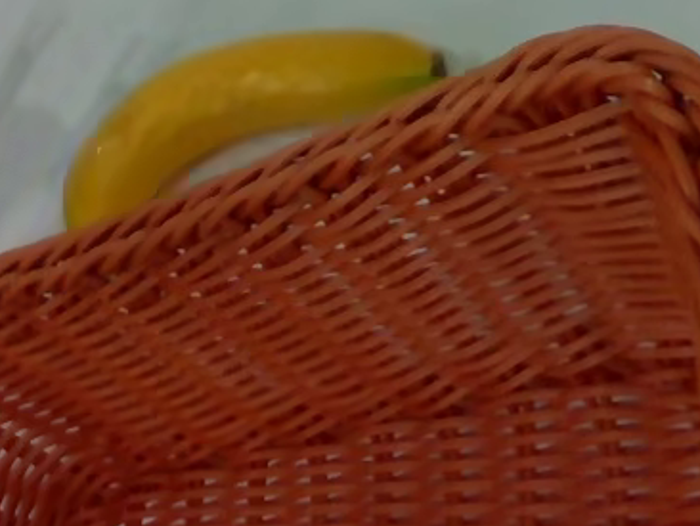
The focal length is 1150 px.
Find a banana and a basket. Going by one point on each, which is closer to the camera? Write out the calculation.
Banana: at (232, 92), depth ≈ 45.6 cm
Basket: at (475, 328), depth ≈ 33.2 cm
Depths: 33.2 < 45.6
Closer: basket
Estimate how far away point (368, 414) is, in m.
0.365
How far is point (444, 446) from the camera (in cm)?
35.2
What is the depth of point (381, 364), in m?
0.347
